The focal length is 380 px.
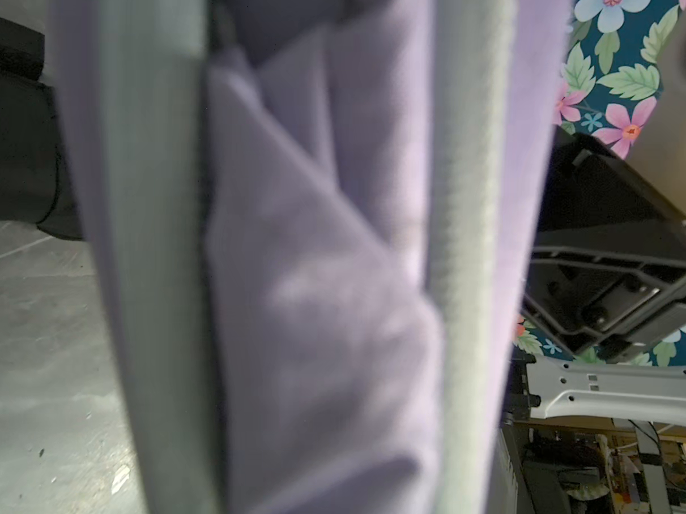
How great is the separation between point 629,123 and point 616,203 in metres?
0.601

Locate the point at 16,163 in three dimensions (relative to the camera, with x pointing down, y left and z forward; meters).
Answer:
(-0.038, 0.140, 0.151)

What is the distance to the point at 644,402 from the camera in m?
0.417

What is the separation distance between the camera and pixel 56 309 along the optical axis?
197mm

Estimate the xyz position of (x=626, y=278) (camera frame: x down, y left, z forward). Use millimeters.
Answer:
(7, -106, 152)

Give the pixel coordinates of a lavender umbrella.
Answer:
[321,240]

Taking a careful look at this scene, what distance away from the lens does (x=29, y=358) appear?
0.185m

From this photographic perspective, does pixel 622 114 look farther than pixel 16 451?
Yes

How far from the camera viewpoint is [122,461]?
21.8cm

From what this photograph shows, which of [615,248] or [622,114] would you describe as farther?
[622,114]

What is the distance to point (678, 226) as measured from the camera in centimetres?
15.3

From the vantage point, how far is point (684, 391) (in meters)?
0.407

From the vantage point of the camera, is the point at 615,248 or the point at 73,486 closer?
the point at 615,248

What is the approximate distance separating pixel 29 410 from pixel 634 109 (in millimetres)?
811

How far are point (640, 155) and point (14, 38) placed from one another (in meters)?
0.295

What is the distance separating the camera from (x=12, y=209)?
0.520 feet

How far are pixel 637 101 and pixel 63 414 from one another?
31.52 inches

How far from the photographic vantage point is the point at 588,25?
1.970ft
